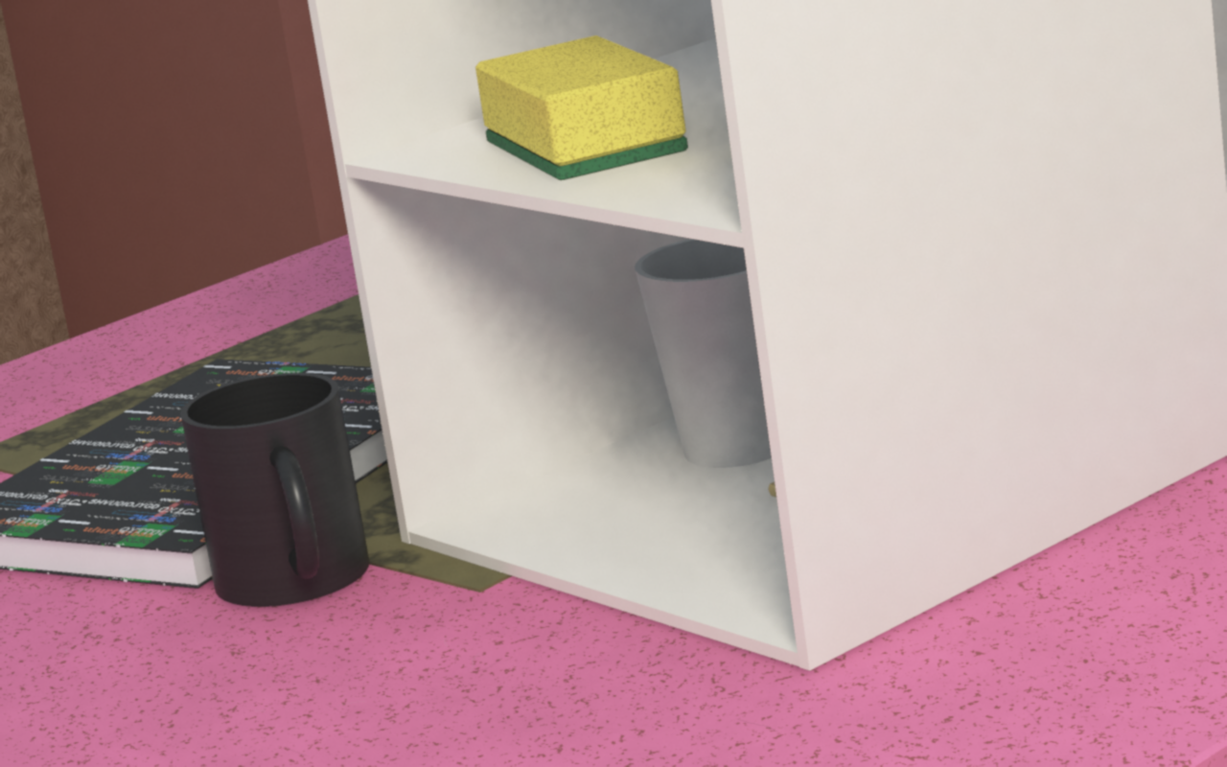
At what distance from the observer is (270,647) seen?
1357 mm

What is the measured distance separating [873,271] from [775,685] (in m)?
0.168

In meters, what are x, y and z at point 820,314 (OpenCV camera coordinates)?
(0.080, -0.027, 1.226)

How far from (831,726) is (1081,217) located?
10.06 inches

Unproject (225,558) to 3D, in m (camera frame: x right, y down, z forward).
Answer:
(-0.171, 0.077, 1.399)

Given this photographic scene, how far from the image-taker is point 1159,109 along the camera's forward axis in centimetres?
134.1

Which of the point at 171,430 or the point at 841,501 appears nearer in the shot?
the point at 841,501

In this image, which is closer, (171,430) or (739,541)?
(739,541)

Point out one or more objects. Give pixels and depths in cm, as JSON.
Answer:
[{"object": "sponge", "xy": [582, 106], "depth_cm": 130.4}]

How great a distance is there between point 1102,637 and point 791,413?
15.4 cm

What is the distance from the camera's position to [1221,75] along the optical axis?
385.0 cm

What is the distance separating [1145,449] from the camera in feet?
4.494

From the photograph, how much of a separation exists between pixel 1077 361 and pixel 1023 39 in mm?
143

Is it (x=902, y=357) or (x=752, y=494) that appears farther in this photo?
(x=752, y=494)

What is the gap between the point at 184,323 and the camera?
6.031ft

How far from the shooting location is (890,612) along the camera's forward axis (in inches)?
50.33

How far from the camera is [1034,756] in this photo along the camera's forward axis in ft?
3.795

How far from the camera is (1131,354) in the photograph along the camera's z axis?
1.354 metres
